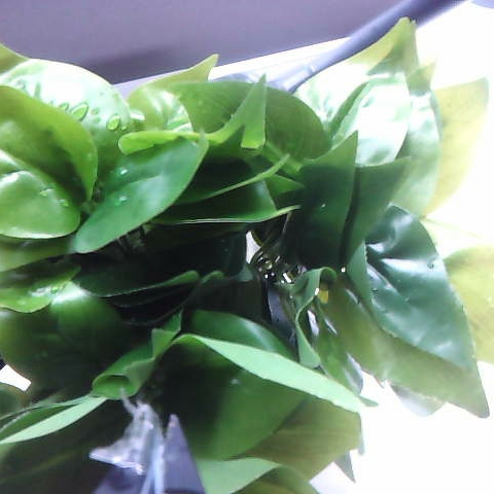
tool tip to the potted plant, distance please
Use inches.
3.3 inches.
